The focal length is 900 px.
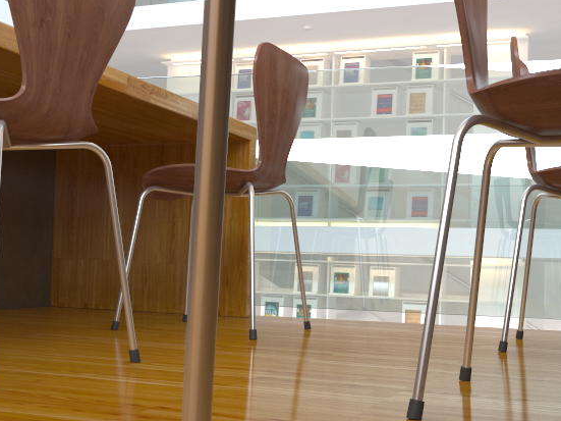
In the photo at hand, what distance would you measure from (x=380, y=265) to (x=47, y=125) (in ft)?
5.49

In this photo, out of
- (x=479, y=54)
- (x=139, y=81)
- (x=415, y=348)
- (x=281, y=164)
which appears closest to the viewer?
(x=479, y=54)

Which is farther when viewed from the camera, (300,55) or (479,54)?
(300,55)

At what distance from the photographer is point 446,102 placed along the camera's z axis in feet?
9.32

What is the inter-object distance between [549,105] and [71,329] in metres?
1.38

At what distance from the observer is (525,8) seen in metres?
7.72

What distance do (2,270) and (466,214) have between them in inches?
57.3

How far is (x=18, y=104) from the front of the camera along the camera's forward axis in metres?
1.27

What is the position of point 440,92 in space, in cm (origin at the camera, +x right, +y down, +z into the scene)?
(49, -36, 285)

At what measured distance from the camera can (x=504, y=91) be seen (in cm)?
109

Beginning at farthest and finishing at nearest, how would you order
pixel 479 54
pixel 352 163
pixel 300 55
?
pixel 300 55, pixel 352 163, pixel 479 54

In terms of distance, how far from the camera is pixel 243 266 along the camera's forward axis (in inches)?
112

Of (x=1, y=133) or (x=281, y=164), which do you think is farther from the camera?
(x=281, y=164)

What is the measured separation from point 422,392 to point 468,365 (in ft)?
1.31

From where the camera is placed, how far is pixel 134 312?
2902mm

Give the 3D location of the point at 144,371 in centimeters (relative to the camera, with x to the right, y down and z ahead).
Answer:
(-21, 25, 139)

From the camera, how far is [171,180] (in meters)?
2.22

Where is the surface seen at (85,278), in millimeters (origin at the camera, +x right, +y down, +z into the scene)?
(-664, 232, 3023)

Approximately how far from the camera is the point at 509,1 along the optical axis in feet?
24.7

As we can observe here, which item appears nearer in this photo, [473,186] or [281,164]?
[281,164]

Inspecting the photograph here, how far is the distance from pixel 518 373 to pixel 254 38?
7499 mm

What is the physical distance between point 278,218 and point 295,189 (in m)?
0.11

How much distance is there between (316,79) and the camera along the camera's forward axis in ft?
9.68
